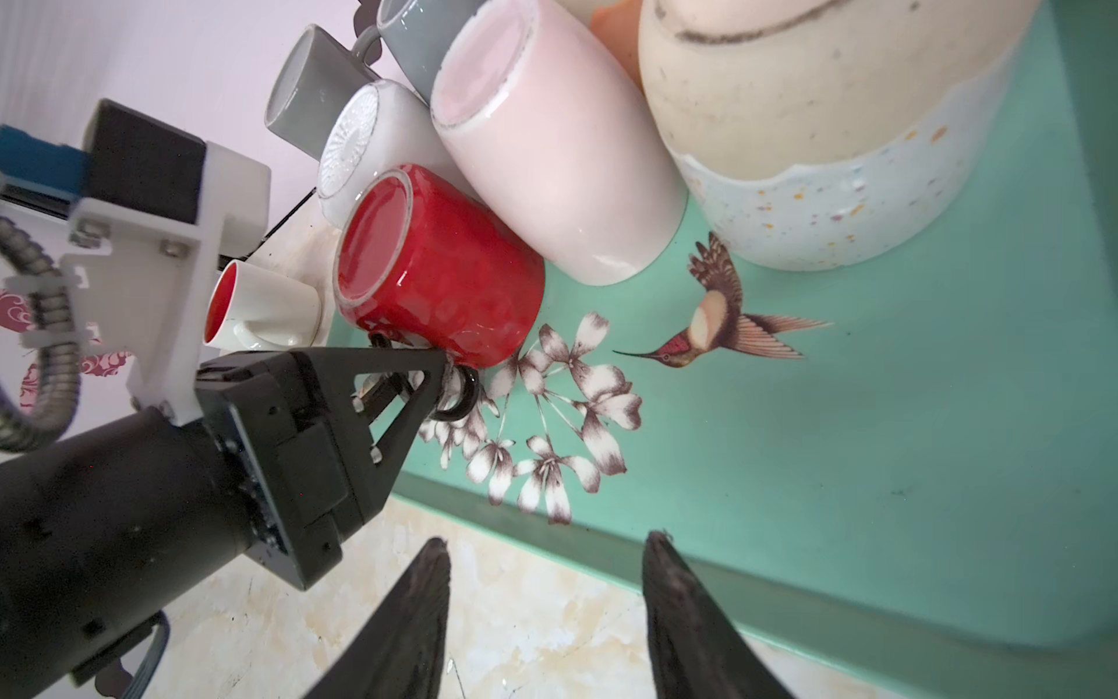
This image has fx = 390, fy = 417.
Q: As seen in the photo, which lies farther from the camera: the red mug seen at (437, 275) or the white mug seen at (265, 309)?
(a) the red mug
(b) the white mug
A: b
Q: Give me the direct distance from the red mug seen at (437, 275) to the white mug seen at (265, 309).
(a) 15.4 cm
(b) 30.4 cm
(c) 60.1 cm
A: b
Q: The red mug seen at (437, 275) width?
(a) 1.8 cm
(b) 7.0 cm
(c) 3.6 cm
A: b
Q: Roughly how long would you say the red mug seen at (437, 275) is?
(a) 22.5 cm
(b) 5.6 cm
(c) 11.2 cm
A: c
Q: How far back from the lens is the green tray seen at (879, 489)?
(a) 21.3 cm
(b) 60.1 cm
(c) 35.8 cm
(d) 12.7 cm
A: d
